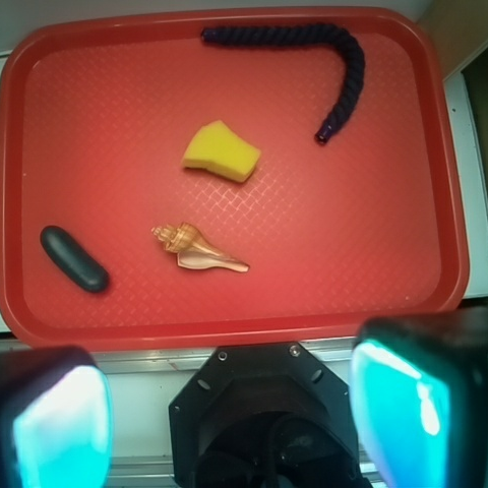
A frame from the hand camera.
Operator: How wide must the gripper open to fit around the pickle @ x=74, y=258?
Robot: approx. 2.5 cm
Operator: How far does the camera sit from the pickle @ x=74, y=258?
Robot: approx. 27.8 cm
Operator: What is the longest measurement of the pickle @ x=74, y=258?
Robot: approx. 7.3 cm
